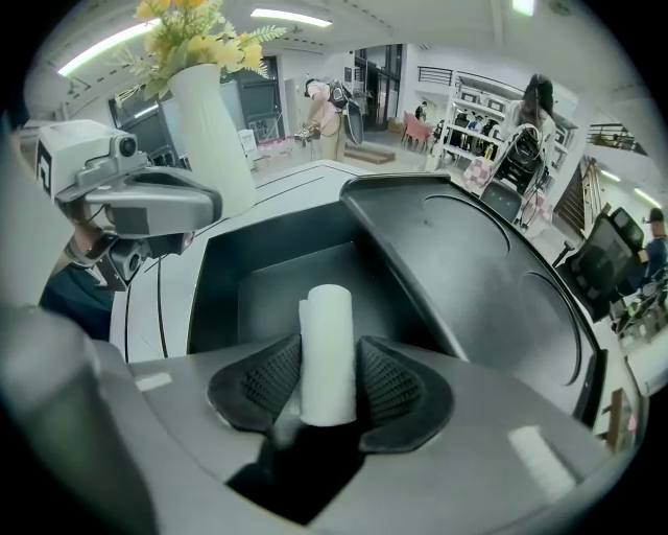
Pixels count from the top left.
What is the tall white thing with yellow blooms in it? A vase of flowers
For this photo, is the raised lid at (470, 262) or the spot at pixel (392, 166) closer to the camera? the raised lid at (470, 262)
Any idea how far the small white roll at (329, 356) is from the raised lid at (470, 262)? A rough figure will do. ~10 cm
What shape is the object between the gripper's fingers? It is a cylinder.
Depth estimate for the small white roll at (329, 356), please. A rough figure will do. ~9 cm
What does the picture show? A gripper holds a white cylindrical object by an open black box on a white surface, with another robot arm, a vase of flowers and people in a bright room beyond.
